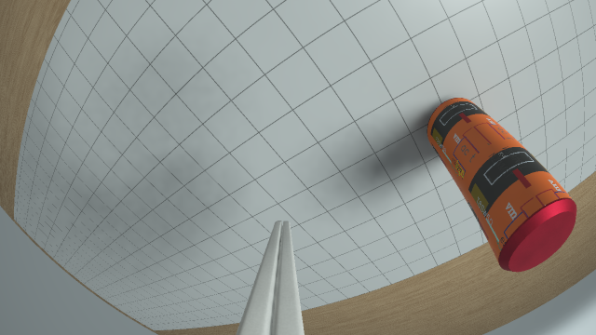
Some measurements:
left or right from the gripper to the can at pixel (502,185) = right
range to the point at (431,33) from gripper tips (cm) = 17
required lateral move for the point at (168,36) = left
depth of the can at pixel (502,185) (cm) = 11
end effector to the point at (286,181) axial (cm) = 11
